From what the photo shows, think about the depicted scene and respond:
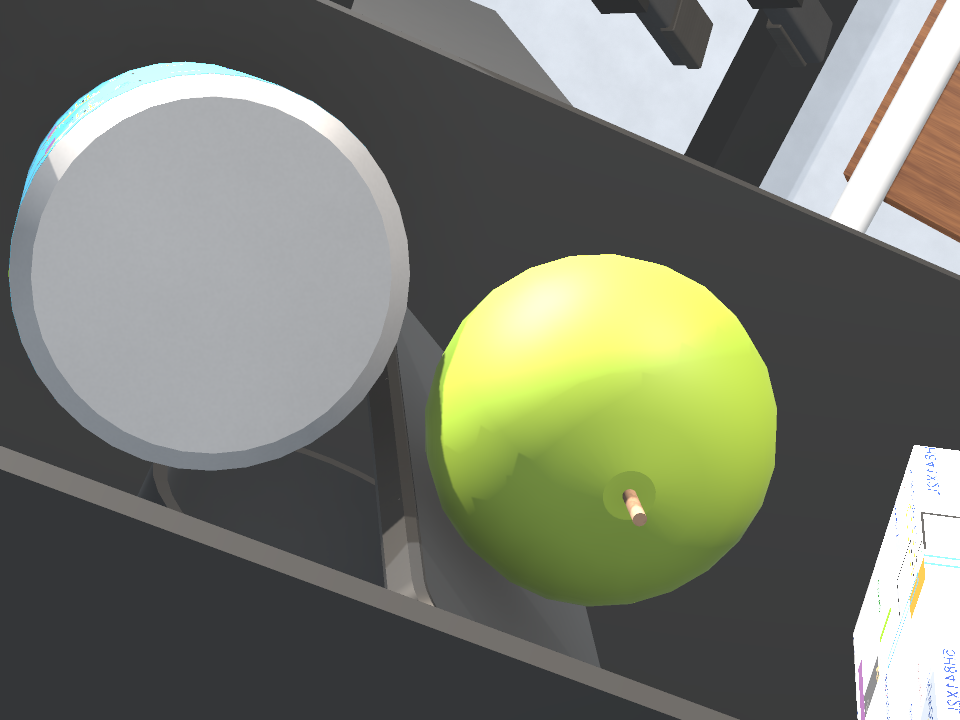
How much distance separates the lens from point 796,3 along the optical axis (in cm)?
101.4

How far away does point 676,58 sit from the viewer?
1097 millimetres

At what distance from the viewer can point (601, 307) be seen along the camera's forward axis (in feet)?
1.371

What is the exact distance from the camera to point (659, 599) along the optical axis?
0.608 meters

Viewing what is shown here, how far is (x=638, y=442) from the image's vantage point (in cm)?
41.1

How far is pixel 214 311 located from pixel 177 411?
0.020 m

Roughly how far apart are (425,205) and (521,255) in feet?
0.088

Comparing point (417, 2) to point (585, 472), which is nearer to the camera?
point (585, 472)

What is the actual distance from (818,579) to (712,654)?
0.034 meters

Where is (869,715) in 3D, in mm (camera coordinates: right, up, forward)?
(87, -79, 524)

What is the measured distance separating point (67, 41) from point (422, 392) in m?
0.124

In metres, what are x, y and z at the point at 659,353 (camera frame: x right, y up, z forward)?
(0.032, 0.001, 0.414)

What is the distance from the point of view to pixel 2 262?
21.87 inches

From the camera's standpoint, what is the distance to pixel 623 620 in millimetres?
609

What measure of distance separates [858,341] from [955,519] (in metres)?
0.096

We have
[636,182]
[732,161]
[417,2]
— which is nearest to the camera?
[636,182]

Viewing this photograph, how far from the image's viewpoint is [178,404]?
435 mm

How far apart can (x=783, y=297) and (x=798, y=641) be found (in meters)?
0.097

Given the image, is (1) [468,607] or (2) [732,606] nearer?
(1) [468,607]

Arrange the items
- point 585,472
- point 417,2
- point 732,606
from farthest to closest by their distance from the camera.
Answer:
point 417,2 → point 732,606 → point 585,472

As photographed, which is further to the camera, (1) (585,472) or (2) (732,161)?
(2) (732,161)

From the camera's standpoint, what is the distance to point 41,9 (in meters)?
0.534

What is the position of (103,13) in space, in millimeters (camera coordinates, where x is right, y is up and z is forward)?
(-86, 79, 535)
